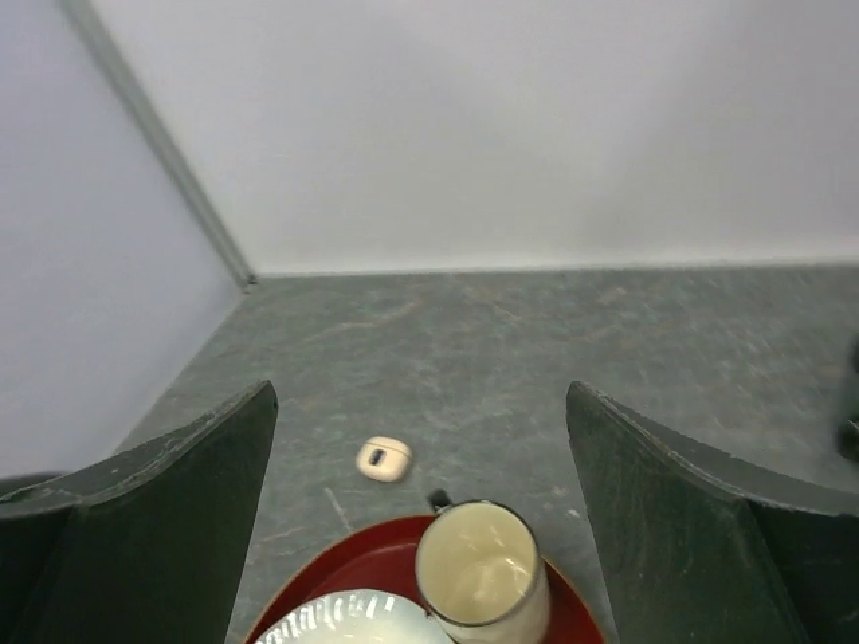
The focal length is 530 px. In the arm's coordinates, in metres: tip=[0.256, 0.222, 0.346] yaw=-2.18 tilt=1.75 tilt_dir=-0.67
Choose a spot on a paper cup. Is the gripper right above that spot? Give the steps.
Paper cup: at (477, 574)
Spot straight below the gripper: below the picture
Offset right in the picture ≈ -0.054 m
Offset up in the picture ≈ 0.099 m
Picture right, in the arm's axes = (cos(yaw), sin(yaw)) = (cos(-2.18), sin(-2.18)) = (-0.572, -0.820)
Picture up, in the arm's axes = (-sin(yaw), cos(yaw)) = (0.820, -0.572)
Move = offset right × picture right + offset up × picture up = -0.054 × (-0.572, -0.820) + 0.099 × (0.820, -0.572) = (0.112, -0.012) m
Target = tip + move = (0.256, 0.222) + (0.112, -0.012) = (0.368, 0.210) m
Distance to move = √(0.112² + (-0.012)²) = 0.113 m
Lined up (within 0.02 m)? 0.113 ≥ 0.02, so no
